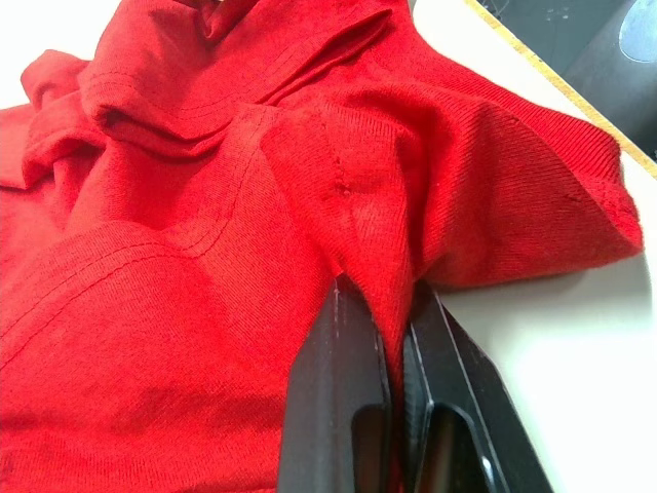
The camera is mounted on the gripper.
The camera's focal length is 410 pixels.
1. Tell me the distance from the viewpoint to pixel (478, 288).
Its depth is about 0.102 m.
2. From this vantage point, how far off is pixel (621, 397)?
Depth: 0.084 m.
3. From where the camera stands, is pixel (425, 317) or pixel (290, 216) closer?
Pixel (425, 317) is closer to the camera.
